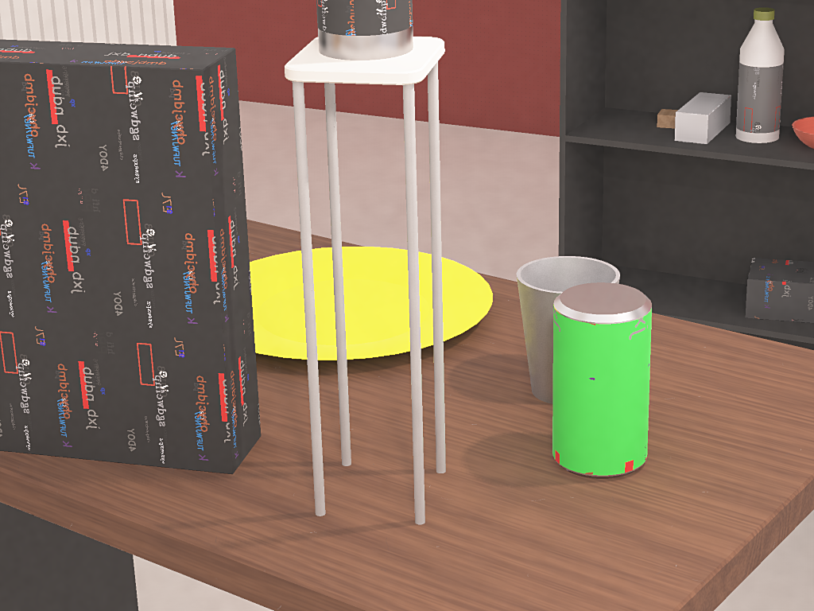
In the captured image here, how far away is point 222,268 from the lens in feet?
3.671

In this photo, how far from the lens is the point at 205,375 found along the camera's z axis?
1.145 metres

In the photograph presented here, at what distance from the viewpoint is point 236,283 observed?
1148 millimetres

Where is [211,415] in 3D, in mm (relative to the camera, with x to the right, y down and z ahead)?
(-135, 76, 1156)

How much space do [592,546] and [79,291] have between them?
0.387 meters

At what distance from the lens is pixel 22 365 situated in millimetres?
1179

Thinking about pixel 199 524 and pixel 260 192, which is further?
pixel 260 192

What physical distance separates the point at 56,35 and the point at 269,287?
975 mm

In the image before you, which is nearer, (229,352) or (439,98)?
(229,352)

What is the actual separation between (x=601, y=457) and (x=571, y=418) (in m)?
0.034

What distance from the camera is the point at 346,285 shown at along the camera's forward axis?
1.487 metres

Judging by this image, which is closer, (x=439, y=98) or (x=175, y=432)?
(x=175, y=432)

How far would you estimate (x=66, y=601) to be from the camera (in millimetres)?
1904

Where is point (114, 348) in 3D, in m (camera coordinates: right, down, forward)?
(-0.202, 0.030, 1.155)

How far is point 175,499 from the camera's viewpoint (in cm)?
114.0

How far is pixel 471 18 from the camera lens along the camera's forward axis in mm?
4456

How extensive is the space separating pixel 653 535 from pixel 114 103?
446 millimetres

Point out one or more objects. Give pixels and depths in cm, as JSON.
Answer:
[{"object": "can", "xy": [601, 379], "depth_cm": 111.7}]
